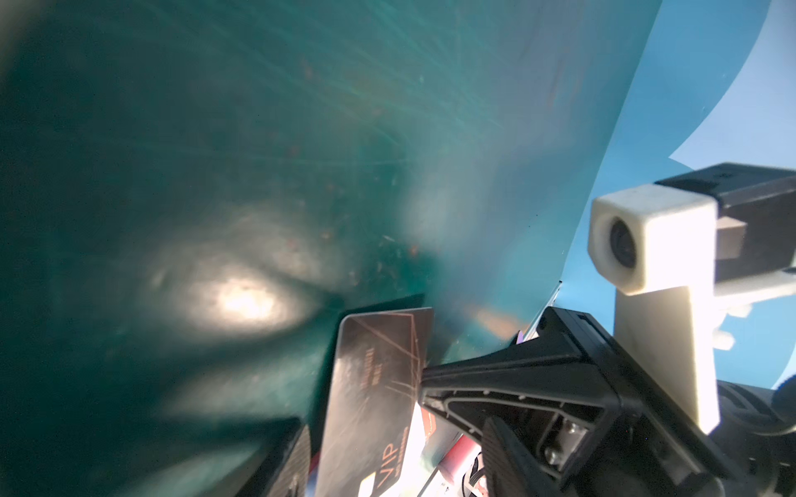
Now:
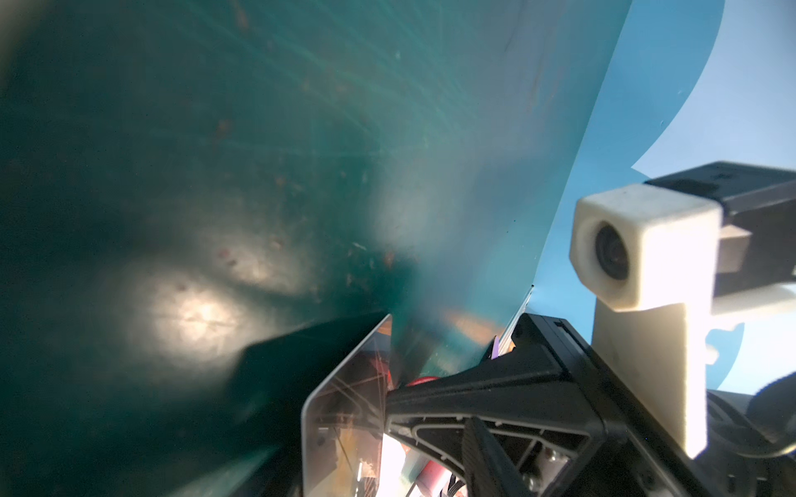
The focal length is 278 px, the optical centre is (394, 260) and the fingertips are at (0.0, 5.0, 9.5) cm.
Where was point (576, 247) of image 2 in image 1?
[593, 241]
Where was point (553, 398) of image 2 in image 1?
[573, 376]
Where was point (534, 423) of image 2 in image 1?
[555, 396]
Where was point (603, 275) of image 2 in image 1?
[617, 265]
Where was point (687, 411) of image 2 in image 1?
[698, 387]
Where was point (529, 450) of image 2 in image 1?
[551, 424]
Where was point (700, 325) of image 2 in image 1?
[705, 306]
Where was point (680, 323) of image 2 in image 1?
[686, 304]
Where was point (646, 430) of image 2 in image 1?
[663, 409]
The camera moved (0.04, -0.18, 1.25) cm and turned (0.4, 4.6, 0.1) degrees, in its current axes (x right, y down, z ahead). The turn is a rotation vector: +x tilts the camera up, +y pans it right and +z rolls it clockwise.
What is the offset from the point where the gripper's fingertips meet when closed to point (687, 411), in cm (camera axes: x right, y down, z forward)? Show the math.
Match in image 1: (698, 387)
Lens distortion: small
Corrected for the turn = (698, 387) rotated by (-0.4, -4.6, -0.1) degrees = (654, 379)
Parallax in x = 654 - 687 = -33 px
Pixels from centre = 654 - 394 = 260 px
Depth = (focal length · move right - pixels from centre · move ahead) / parallax = (278 · 0.04 - 260 · 1.25) / (-33) = (11.12 - 325) / (-33) = -313.88 / (-33) = 9.5 cm
Right of the camera ≈ 10.1 cm
Down from the camera ≈ 4.8 cm
Offset = (right, down, depth) - fingertips = (10.1, 4.8, 9.5) - (0.0, 5.0, 9.5) = (10.1, -0.2, 0.0) cm
Between the fingers? no
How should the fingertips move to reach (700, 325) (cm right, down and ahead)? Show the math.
Match in image 1: (705, 306)
Lens distortion: small
Corrected for the turn = (705, 306) rotated by (-0.4, -4.6, -0.1) degrees = (659, 304)
Parallax in x = 659 - 700 = -41 px
Pixels from centre = 659 - 394 = 265 px
Depth = (focal length · move right - pixels from centre · move ahead) / parallax = (278 · 0.04 - 265 · 1.25) / (-41) = (11.12 - 331.25) / (-41) = -320.13 / (-41) = 7.8 cm
Right of the camera = (x - centre x) · depth / focal length = (700 - 394) · 7.8 / 278 = 8.6 cm
Down from the camera = (y - centre y) · depth / focal length = (325 - 260) · 7.8 / 278 = 1.8 cm
Offset = (right, down, depth) - fingertips = (8.6, 1.8, 7.8) - (0.0, 5.0, 9.5) = (8.6, -3.2, -1.7) cm
Between the fingers? no
